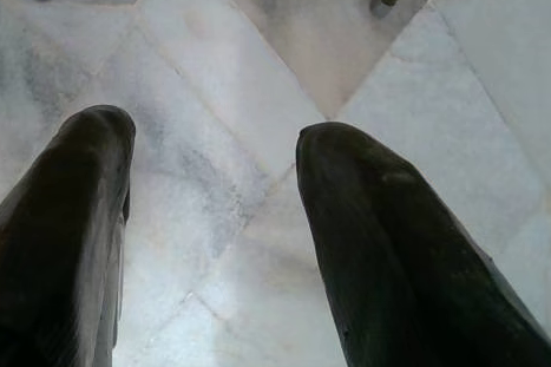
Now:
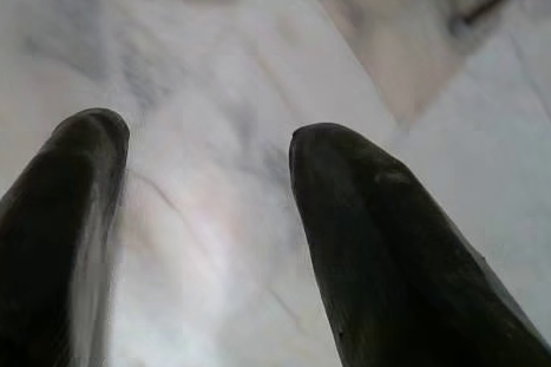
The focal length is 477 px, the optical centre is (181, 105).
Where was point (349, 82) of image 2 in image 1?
[265, 72]
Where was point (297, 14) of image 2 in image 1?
[204, 7]
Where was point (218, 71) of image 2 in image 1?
[124, 71]
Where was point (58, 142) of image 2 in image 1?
on the gripper
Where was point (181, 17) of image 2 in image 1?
[81, 19]
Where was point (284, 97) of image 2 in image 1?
[196, 93]
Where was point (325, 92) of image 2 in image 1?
[239, 85]
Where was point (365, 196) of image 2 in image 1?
on the gripper
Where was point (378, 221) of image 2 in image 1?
on the gripper
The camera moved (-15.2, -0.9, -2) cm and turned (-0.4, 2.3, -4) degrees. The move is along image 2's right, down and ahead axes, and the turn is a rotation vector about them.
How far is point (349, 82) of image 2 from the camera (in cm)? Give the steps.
Match in image 1: (265, 72)
Lens distortion: small
With the camera's turn undone = (265, 72) rotated by (0.4, -2.3, 4) degrees = (248, 74)
Disparity in x = 248 - 349 = -101 px
Pixels from centre = 248 - 181 = 67 px
Depth = (focal length * move right - pixels from centre * move ahead) / disparity = (477 * (-15.2) - 67 * (-2)) / (-101) = (-7250.4 - (-134)) / (-101) = -7116.4 / (-101) = 70.5 cm
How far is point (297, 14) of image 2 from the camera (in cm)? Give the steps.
Match in image 1: (204, 7)
Lens distortion: small
With the camera's turn undone = (204, 7) rotated by (0.4, -2.3, 4) degrees = (192, 5)
Disparity in x = 192 - 297 = -105 px
Pixels from centre = 192 - 181 = 11 px
Depth = (focal length * move right - pixels from centre * move ahead) / disparity = (477 * (-15.2) - 11 * (-2)) / (-105) = (-7250.4 - (-22)) / (-105) = -7228.4 / (-105) = 68.8 cm
